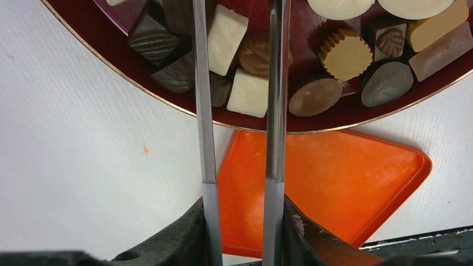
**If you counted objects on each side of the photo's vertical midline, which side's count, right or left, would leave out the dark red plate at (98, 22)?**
right

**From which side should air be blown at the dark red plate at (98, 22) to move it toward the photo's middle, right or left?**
left

